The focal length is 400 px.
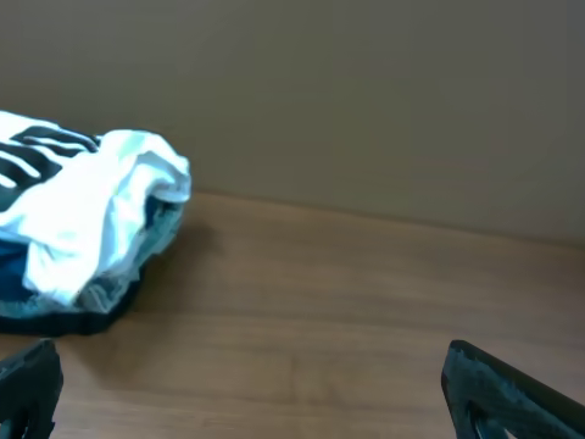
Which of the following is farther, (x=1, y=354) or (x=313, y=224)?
(x=313, y=224)

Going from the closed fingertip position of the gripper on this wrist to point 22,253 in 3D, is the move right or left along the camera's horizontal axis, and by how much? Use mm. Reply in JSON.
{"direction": "left", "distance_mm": 194}

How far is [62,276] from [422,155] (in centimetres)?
50.3

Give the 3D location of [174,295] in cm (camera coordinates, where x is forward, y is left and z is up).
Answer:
(41.3, 12.6, -8.2)

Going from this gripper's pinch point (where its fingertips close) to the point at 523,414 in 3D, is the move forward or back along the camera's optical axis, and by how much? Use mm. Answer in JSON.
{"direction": "back", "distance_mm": 22}

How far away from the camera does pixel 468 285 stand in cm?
56.2

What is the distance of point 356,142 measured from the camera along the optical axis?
22.70 inches

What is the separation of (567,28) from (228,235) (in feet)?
1.612

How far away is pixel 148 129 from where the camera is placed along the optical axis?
53.2cm

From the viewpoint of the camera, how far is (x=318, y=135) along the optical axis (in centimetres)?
56.5

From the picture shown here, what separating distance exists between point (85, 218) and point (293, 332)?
233 mm

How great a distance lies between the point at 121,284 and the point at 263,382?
157 mm

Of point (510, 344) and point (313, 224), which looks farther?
point (313, 224)

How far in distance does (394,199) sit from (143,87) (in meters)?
0.406

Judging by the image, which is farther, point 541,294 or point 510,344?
point 541,294

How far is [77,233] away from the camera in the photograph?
28.0 cm

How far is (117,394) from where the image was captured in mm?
310

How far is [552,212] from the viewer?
689 millimetres

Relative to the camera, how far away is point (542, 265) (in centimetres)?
65.7

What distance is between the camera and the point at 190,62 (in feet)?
1.605

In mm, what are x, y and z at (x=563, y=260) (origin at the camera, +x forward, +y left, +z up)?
(689, -443, -67)

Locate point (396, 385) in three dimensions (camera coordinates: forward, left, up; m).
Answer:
(0.391, -0.100, -0.161)

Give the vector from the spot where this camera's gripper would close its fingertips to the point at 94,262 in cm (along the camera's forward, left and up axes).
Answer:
(18.1, 13.4, 0.2)

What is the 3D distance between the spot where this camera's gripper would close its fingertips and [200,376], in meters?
0.280

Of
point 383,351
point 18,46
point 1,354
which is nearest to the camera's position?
point 1,354

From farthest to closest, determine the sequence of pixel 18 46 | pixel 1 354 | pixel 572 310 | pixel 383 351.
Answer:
pixel 572 310
pixel 18 46
pixel 383 351
pixel 1 354

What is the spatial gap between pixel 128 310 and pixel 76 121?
292mm
